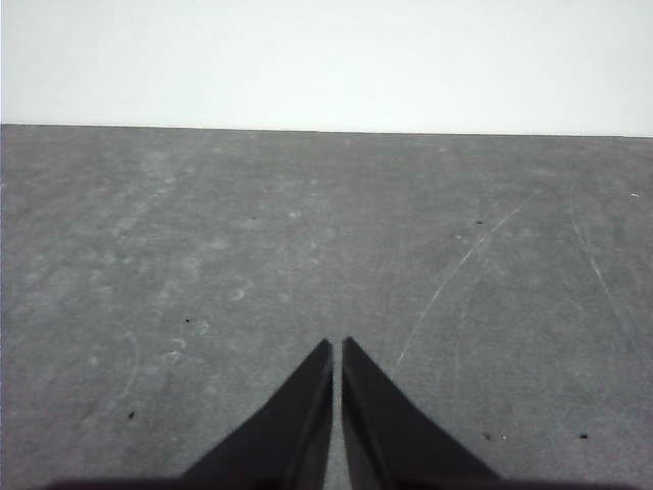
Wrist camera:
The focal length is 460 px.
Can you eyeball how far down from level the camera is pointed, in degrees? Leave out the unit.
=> 31
